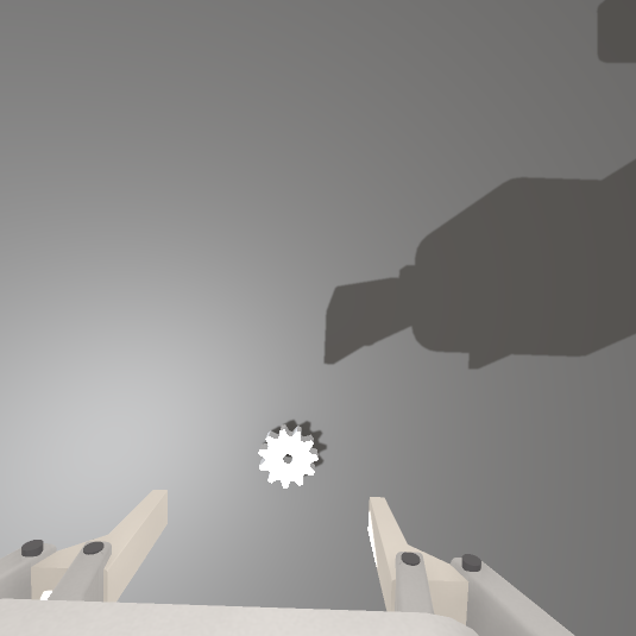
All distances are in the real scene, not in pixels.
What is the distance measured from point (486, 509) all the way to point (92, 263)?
0.906 ft

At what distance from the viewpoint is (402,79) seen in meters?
0.23

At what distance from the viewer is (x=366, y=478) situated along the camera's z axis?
0.24m

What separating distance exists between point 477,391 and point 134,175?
23.6 cm

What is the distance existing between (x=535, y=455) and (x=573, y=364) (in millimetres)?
59

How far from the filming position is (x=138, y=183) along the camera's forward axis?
0.761ft

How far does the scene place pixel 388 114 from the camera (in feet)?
0.76

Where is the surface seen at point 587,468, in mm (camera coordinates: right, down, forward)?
(162, 91, 242)

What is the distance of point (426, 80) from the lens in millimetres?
230

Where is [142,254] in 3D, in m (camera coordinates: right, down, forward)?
(-0.102, -0.036, 0.234)

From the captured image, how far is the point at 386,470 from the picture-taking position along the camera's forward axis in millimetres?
241

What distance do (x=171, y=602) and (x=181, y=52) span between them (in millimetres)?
325

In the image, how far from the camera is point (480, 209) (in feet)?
0.77

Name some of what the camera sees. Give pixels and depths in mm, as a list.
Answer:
- gear (283, 463): 231 mm

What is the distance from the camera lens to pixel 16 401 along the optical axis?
9.35 inches
